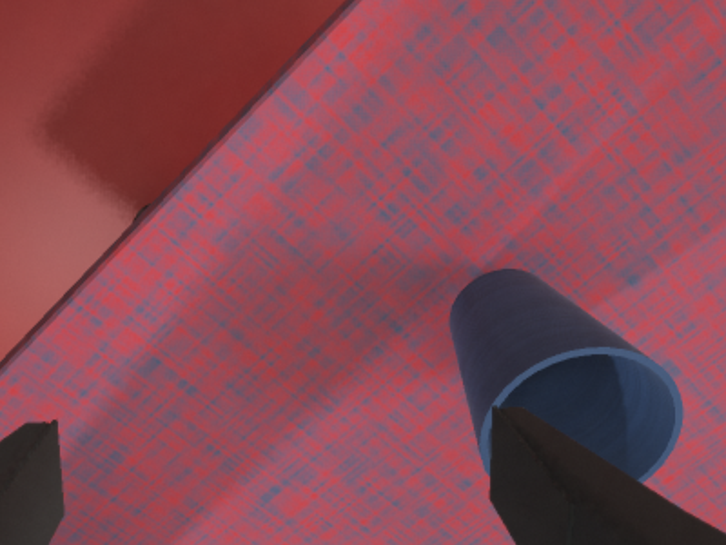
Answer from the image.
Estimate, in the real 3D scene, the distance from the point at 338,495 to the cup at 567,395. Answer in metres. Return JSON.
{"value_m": 0.143}
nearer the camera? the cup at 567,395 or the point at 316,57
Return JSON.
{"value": "point at 316,57"}
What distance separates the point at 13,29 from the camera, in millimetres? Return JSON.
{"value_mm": 807}
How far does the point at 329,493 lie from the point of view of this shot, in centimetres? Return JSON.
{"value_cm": 36.9}
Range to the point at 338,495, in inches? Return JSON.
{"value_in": 14.6}
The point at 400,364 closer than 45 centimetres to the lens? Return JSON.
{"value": true}
